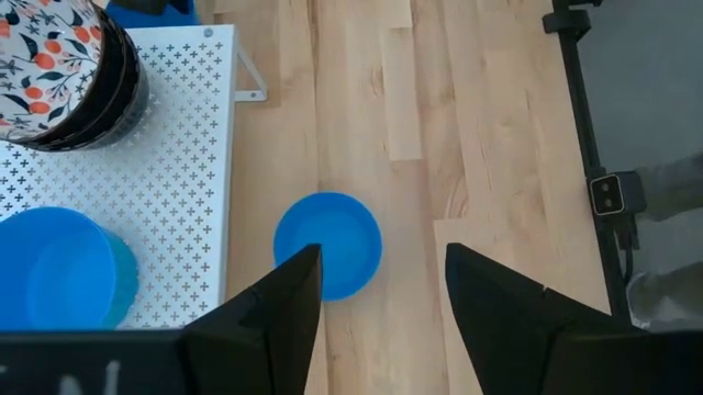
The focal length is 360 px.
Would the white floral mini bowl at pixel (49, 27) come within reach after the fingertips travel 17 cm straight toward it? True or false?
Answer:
False.
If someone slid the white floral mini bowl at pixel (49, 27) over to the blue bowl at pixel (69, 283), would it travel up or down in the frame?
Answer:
Down.
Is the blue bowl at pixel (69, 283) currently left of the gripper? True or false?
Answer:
True.
